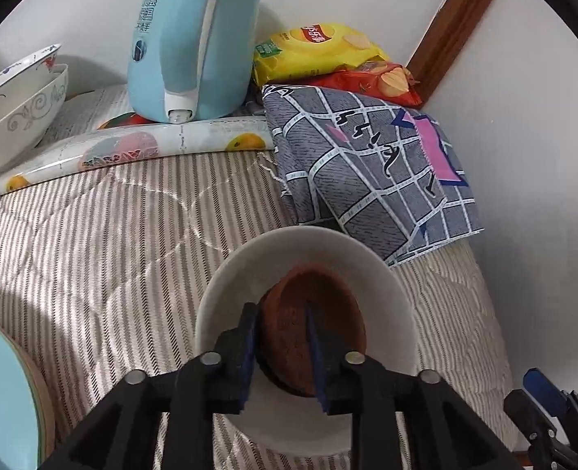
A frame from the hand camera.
Looking at this photo, is point x=296, y=375 farther from the camera than point x=94, y=194? Yes or no? No.
Tell me how far into the scene point x=461, y=311 sits, measured from the camera. 0.227 meters.
Estimate the camera's range to point x=445, y=363. 0.187 meters.
Nearer to camera: point x=207, y=86, or point x=178, y=378? Point x=178, y=378.
From where this photo was taken, how far away is point x=399, y=267? 0.224 meters.
